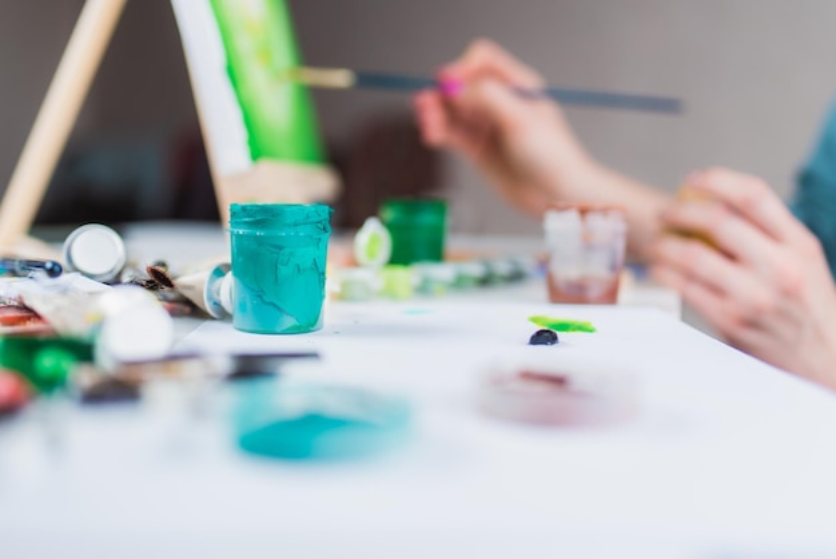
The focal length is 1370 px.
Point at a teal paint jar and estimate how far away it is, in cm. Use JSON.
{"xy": [278, 266], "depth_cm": 41.2}
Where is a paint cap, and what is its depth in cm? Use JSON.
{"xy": [558, 392], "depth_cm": 33.2}
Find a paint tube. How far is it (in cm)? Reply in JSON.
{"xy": [209, 290], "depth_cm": 43.6}
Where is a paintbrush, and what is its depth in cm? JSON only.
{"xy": [454, 86], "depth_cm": 71.6}
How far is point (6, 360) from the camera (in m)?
0.336
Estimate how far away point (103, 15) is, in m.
0.535
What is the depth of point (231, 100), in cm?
52.2
